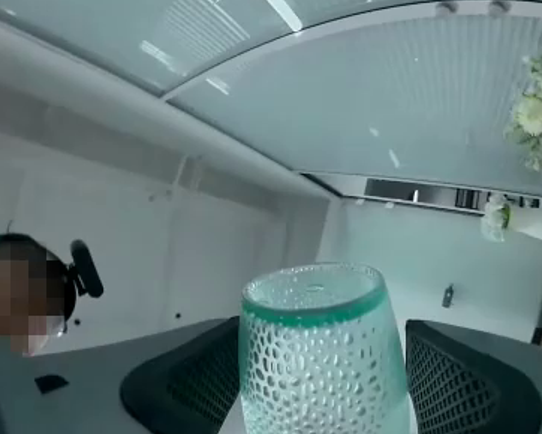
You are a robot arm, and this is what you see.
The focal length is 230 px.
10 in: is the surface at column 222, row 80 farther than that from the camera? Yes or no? Yes
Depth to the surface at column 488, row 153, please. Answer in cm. 59.1 cm
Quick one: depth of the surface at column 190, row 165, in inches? 84.2 in
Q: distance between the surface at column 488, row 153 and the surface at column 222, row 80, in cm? 105.2 cm
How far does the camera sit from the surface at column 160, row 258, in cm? 223.7 cm
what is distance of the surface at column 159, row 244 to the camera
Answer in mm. 2194 mm
